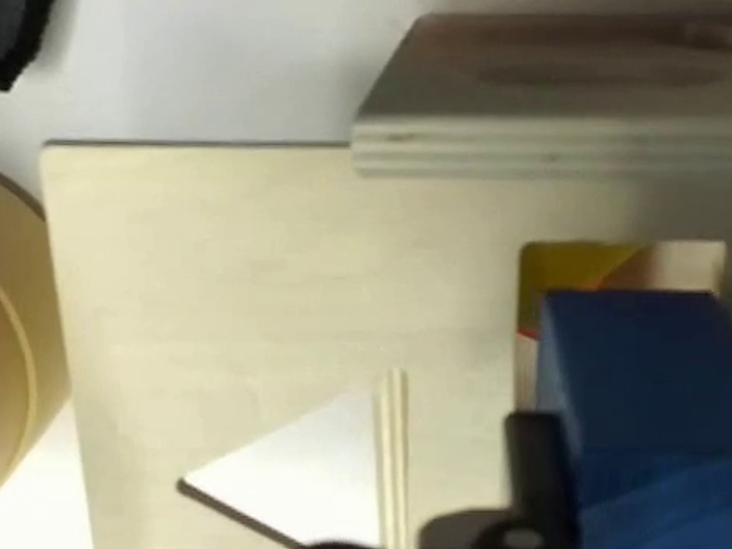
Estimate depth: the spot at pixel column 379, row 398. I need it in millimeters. 200 millimeters
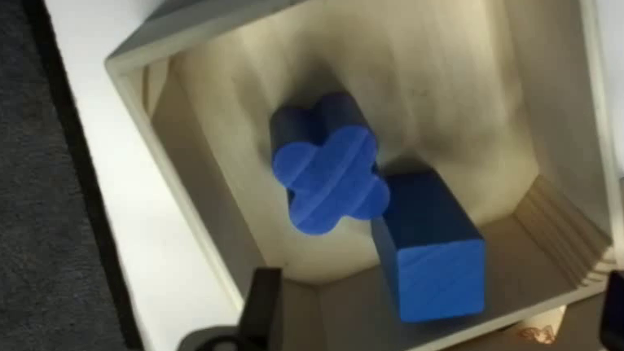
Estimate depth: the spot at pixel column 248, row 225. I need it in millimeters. 253 millimeters
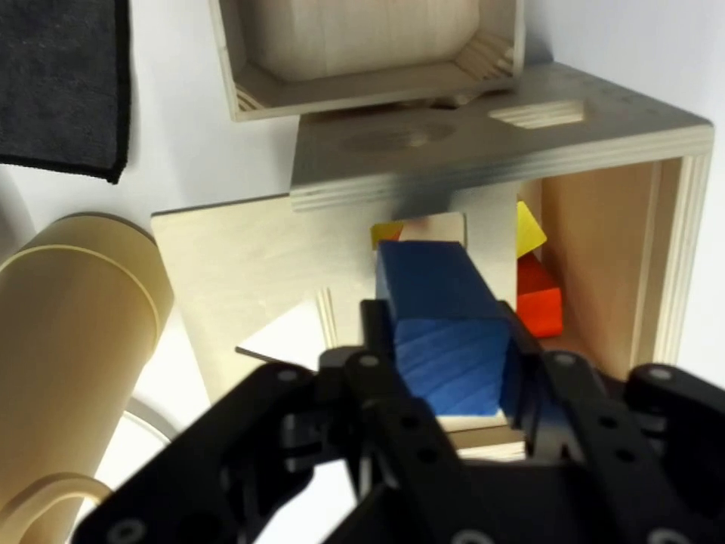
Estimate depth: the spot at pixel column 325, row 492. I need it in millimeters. 464 millimeters
